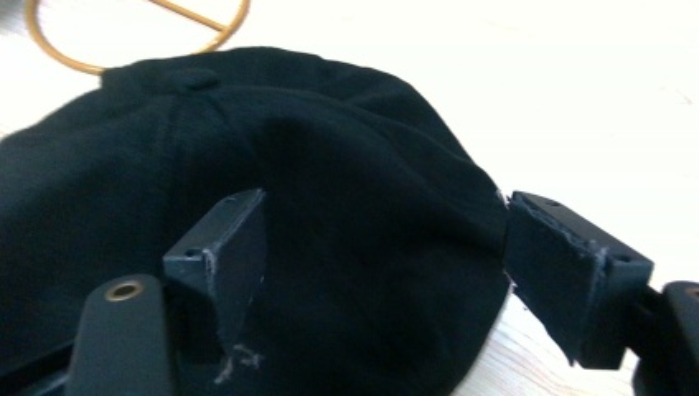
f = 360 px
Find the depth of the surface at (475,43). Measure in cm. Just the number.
28.4
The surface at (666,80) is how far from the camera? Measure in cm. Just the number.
28.2
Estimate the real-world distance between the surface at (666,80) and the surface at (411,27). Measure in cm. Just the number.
20.6
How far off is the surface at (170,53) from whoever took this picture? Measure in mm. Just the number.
258
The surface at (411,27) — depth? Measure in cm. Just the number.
28.6
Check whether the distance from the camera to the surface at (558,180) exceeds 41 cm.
No.
